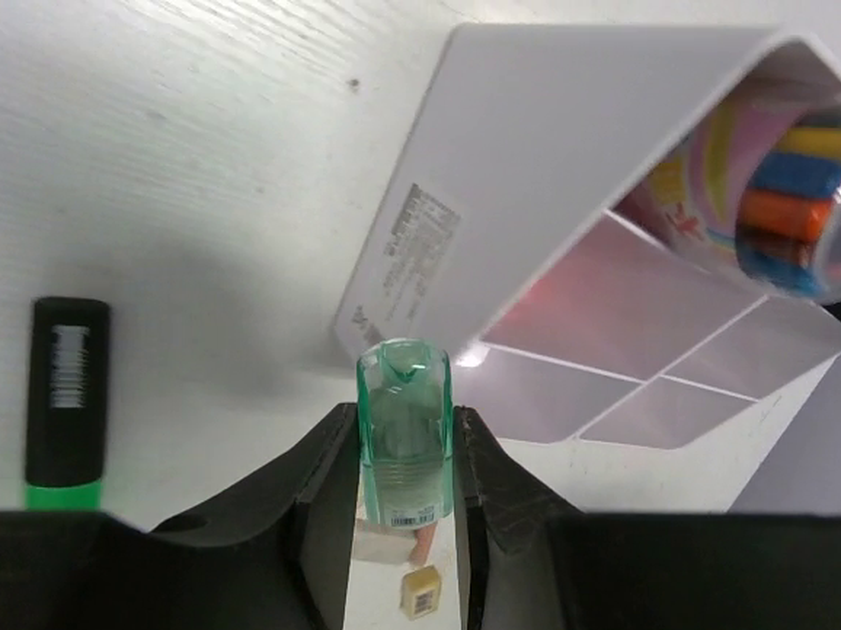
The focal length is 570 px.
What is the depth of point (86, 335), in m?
0.200
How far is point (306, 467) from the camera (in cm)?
9.9
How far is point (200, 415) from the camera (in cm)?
24.8
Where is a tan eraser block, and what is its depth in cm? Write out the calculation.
Location: (424, 582)
Edges: (402, 592), (440, 592)
Apparent size = 440 − 402 = 38 px
True size ≈ 2.6 cm
Depth = focal length × true size ÷ apparent size = 570 × 2.6 ÷ 38 = 39.0 cm
